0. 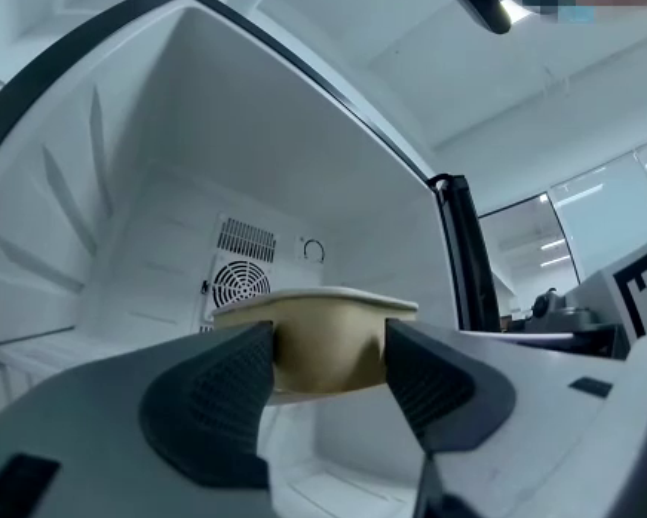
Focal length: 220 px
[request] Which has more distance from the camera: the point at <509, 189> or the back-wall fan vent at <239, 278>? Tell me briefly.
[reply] Probably the point at <509, 189>.
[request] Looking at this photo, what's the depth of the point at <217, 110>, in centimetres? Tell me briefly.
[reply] I'd say 17.8 centimeters.
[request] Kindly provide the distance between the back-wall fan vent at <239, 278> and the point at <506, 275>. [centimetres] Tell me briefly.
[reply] Around 525.3 centimeters.
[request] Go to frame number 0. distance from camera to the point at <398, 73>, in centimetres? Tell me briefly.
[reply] The point at <398, 73> sits about 168.8 centimeters away.
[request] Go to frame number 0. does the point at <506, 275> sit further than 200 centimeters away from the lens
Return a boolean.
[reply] true
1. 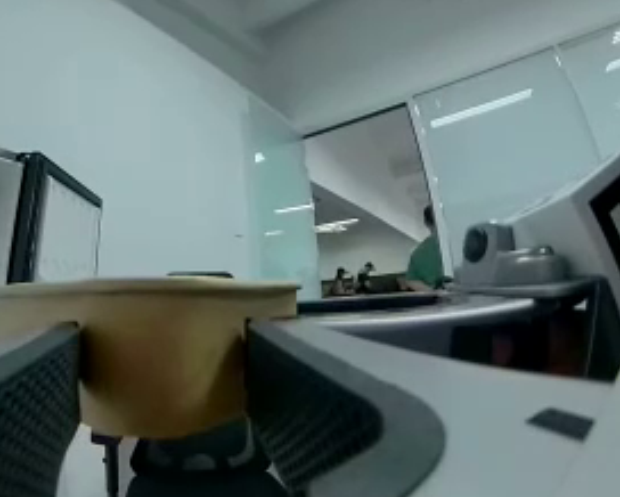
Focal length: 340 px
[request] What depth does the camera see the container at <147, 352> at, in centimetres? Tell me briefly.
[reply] The camera is 8.8 centimeters from the container at <147, 352>.
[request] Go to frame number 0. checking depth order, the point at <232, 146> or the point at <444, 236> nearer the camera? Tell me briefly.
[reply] The point at <232, 146>, it seems.
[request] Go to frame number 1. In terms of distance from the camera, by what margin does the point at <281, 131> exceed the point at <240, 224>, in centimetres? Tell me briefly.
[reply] Estimated 67.0 centimeters.
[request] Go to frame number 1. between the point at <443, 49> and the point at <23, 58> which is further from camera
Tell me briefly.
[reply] The point at <443, 49> is farther.
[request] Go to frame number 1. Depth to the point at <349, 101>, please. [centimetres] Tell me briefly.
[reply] Roughly 272.9 centimeters from the viewpoint.
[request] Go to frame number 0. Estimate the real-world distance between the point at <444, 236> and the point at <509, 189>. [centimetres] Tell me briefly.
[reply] About 264.2 centimeters apart.
